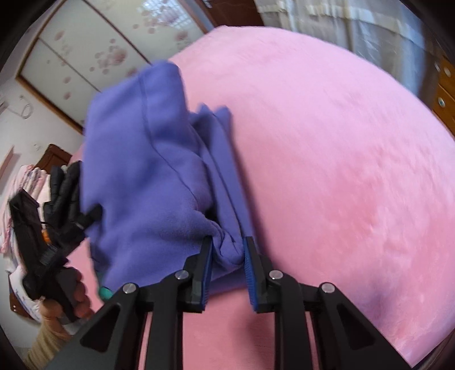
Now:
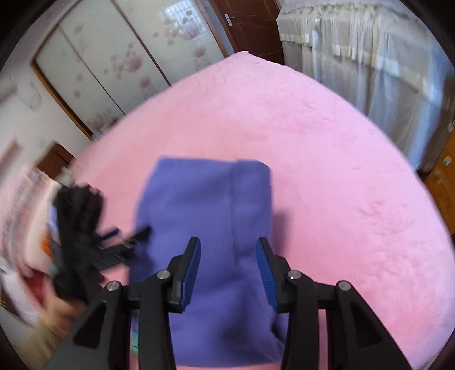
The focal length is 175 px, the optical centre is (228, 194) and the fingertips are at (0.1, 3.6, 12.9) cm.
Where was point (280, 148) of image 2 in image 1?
[247, 76]
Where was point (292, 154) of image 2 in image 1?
[259, 76]
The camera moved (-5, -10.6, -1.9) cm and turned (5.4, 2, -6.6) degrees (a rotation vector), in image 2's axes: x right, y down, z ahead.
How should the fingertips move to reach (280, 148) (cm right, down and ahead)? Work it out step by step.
Same point in image 1: (247, 76)
Lens distortion: too large to triangulate
Estimated depth ≈ 32.1 cm
Right of the camera ≈ 10.1 cm
Down from the camera ≈ -8.9 cm
From the fingertips = (right, down, depth) - fingertips = (10.1, -8.9, 32.1) - (0.1, 3.6, 12.9) = (10.0, -12.5, 19.2) cm
Would closing now pinch that exact spot? no
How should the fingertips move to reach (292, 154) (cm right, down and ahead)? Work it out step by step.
Same point in image 1: (259, 76)
Lens distortion: too large to triangulate
Estimated depth ≈ 30.3 cm
Right of the camera ≈ 11.9 cm
Down from the camera ≈ -7.6 cm
From the fingertips = (right, down, depth) - fingertips = (11.9, -7.6, 30.3) - (0.1, 3.6, 12.9) = (11.8, -11.2, 17.4) cm
Would closing now pinch that exact spot? no
